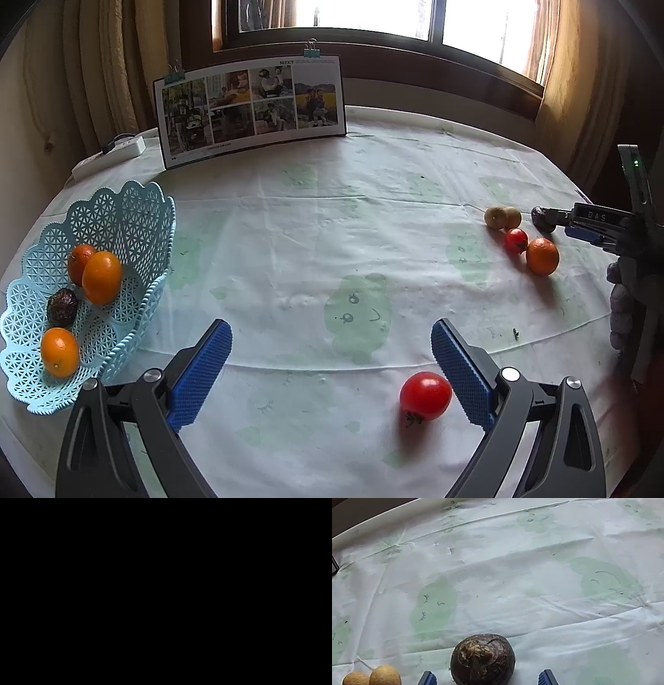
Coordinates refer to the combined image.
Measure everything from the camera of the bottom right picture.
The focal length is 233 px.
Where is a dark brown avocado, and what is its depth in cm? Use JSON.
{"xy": [483, 664], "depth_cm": 12.6}
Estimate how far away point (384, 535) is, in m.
0.352
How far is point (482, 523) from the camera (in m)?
0.281
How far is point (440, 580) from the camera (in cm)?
22.8
